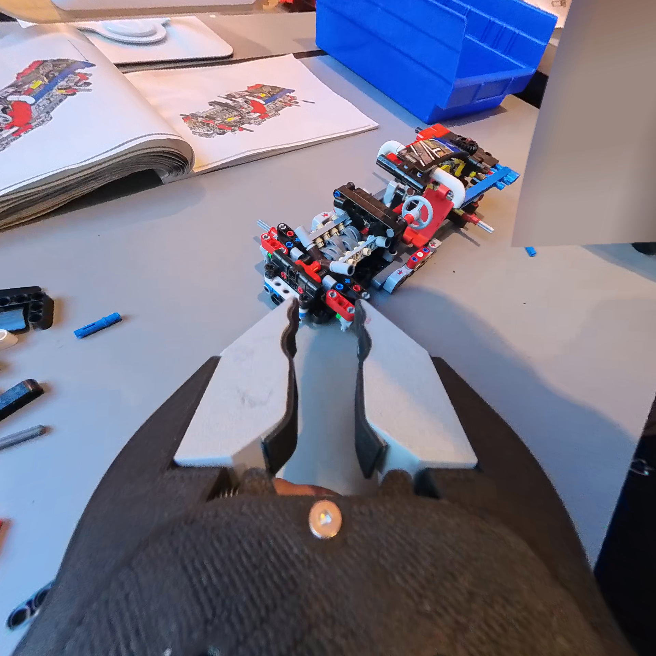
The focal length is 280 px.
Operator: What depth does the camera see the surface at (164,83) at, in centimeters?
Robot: From the viewpoint of this photo, the surface at (164,83) is 31.1 centimeters away.
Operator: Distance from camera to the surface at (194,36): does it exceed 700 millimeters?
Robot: No
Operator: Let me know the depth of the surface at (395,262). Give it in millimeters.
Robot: The surface at (395,262) is at a depth of 219 millimeters.
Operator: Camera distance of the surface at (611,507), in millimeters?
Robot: From the lens, the surface at (611,507) is about 163 millimeters away.
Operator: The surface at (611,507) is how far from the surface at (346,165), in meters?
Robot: From the surface at (346,165) to the surface at (611,507) it is 0.348 meters.
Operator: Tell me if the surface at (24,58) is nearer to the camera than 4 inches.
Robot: No
